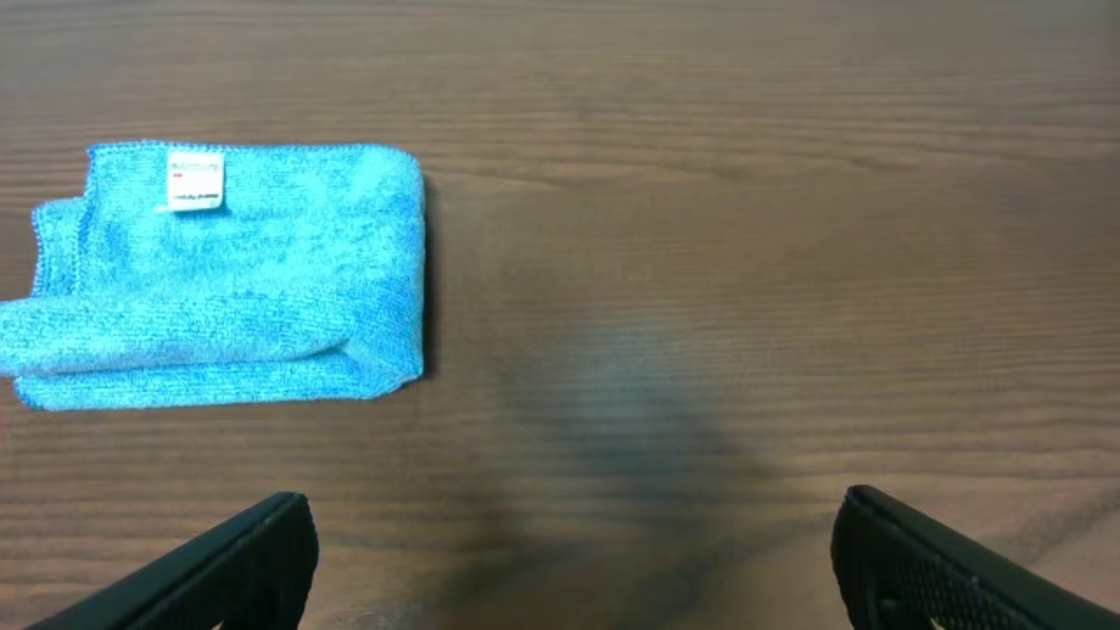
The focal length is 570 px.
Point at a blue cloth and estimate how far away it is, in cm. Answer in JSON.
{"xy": [242, 303], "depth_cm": 21.1}
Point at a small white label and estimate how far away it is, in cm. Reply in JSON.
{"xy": [196, 168], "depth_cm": 24.7}
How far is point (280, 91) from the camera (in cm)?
35.4
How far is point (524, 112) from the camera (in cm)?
34.3
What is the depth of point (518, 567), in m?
0.192
